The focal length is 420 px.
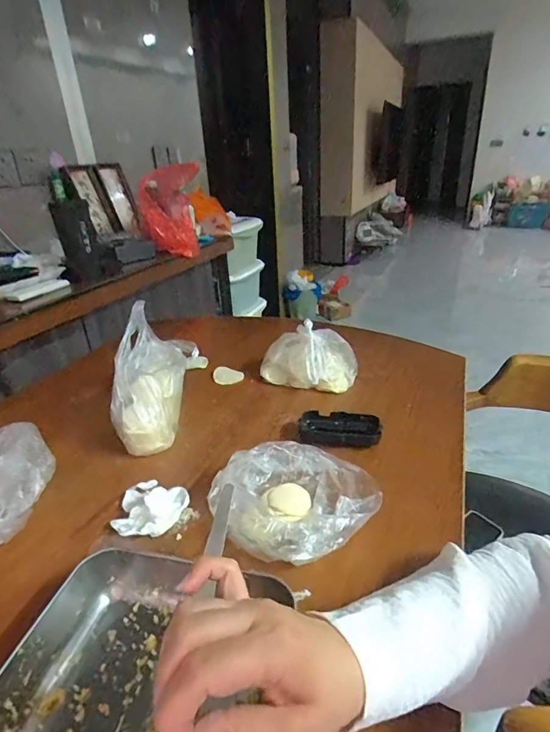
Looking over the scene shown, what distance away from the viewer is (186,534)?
44.5 cm

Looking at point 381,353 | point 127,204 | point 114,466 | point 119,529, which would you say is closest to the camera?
point 119,529

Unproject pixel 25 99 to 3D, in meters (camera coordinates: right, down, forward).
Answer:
(-0.685, -0.734, 1.146)

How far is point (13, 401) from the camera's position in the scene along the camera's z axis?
801mm

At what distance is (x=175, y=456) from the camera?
1.862 ft

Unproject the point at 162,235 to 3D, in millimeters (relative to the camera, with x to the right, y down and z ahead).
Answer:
(-337, -391, 1249)

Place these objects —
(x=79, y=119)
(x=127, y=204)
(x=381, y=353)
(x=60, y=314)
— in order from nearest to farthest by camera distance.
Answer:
(x=381, y=353)
(x=60, y=314)
(x=79, y=119)
(x=127, y=204)

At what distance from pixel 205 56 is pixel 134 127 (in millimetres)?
442

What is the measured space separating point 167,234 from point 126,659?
1.13 meters

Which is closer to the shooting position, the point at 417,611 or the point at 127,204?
the point at 417,611

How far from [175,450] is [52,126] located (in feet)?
3.83

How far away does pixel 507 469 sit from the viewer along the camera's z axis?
183.5 centimetres

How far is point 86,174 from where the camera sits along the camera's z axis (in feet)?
4.40

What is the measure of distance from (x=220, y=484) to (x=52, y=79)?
137.9 cm

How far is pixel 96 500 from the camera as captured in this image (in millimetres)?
510

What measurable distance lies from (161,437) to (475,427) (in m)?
1.70

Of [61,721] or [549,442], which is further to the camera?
[549,442]

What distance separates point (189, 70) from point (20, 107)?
3.403 ft

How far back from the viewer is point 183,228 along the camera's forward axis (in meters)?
1.29

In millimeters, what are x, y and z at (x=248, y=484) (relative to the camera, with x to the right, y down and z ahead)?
(-31, 141, 493)

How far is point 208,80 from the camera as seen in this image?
1.84m

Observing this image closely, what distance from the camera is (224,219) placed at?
5.532ft
